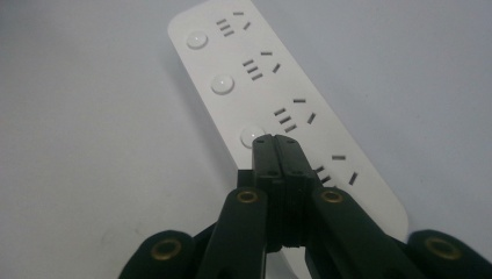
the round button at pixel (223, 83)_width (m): 0.014
